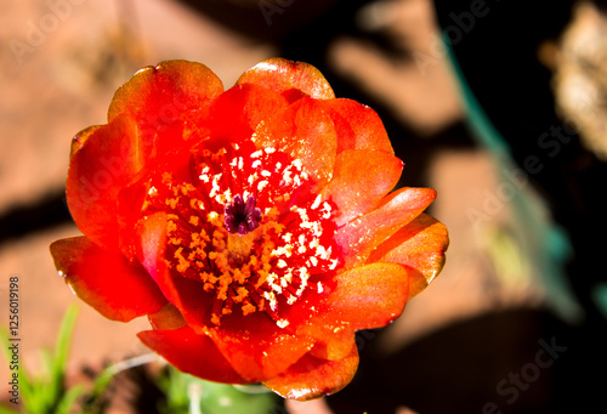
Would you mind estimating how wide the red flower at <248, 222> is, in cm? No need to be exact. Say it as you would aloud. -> Six centimetres
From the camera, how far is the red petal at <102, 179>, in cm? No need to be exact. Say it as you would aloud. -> Fifteen centimetres
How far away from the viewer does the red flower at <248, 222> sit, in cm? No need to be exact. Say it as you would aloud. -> Seventeen centimetres
